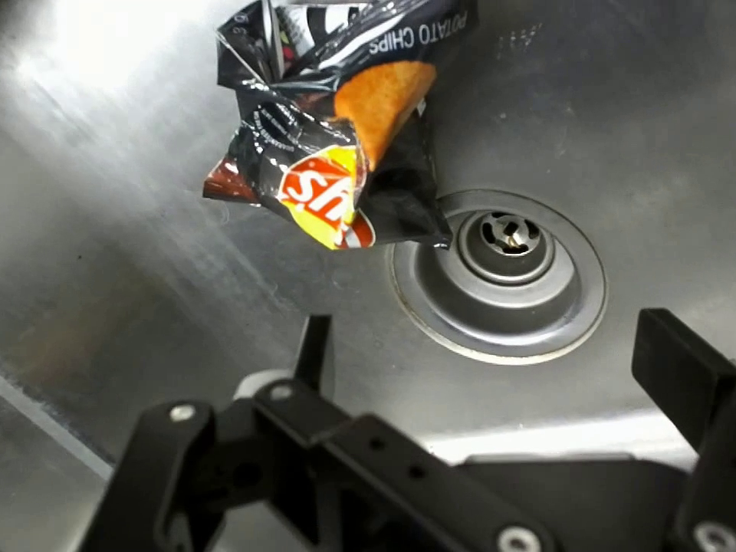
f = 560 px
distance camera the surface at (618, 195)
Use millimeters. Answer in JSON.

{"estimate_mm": 243}

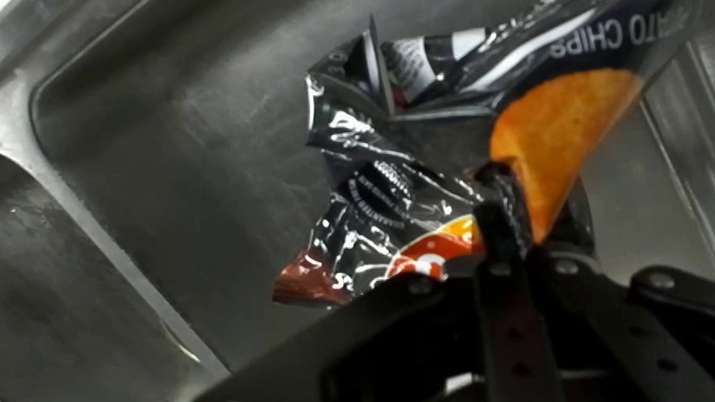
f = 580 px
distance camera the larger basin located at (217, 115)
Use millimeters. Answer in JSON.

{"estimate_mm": 481}

